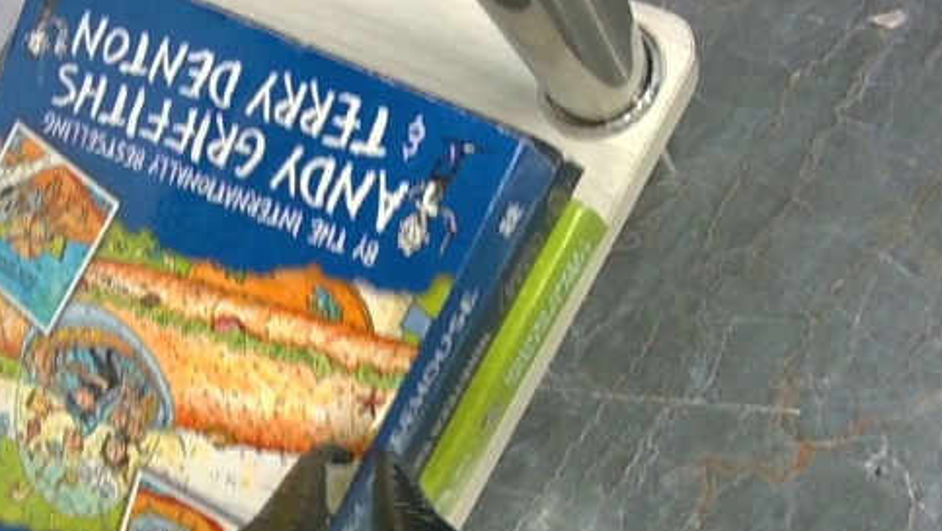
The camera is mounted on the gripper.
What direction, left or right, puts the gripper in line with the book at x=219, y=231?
left
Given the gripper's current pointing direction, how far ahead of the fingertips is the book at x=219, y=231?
around 49 millimetres
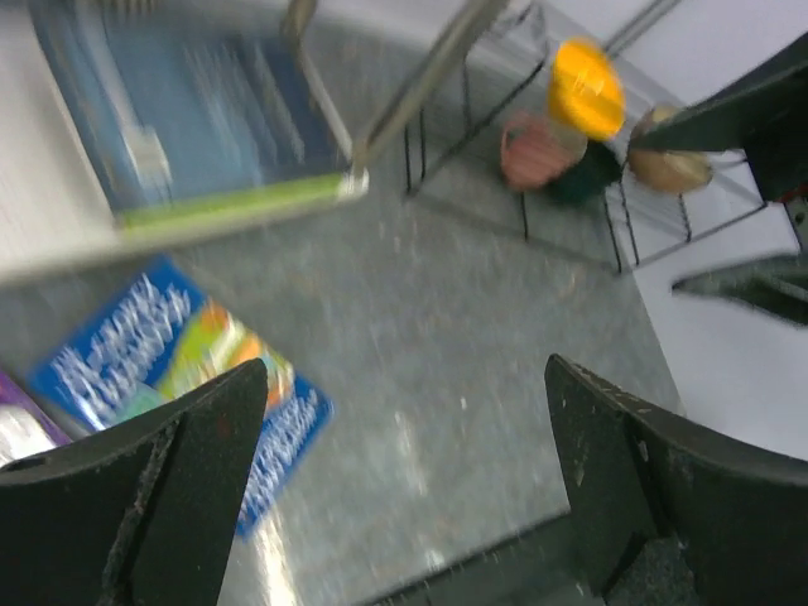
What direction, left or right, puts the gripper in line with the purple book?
left
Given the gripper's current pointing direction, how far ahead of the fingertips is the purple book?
around 62 millimetres
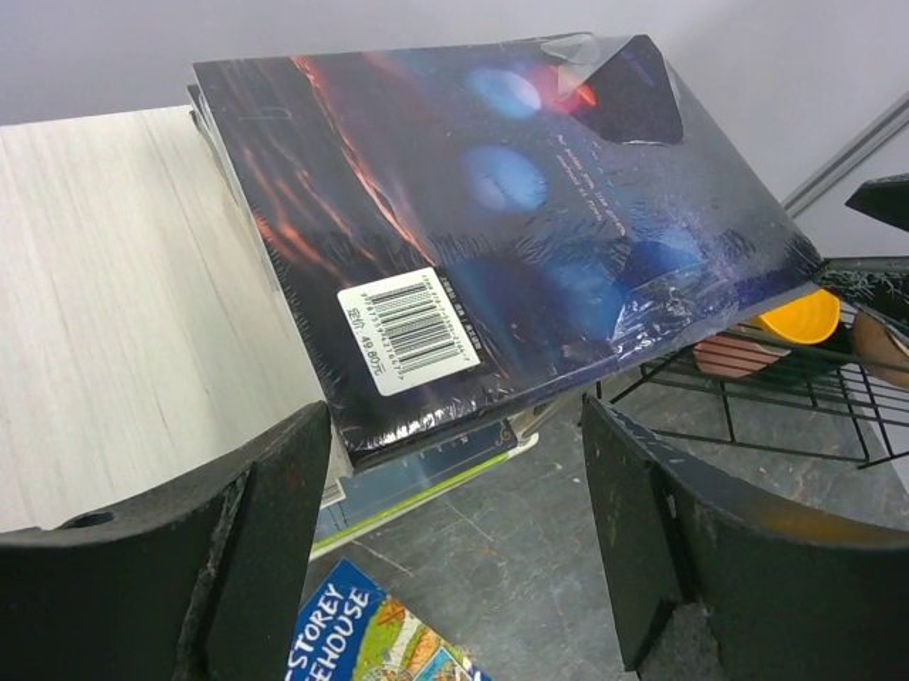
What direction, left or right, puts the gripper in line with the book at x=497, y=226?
right
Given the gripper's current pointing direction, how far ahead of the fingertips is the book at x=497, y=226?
around 70 millimetres
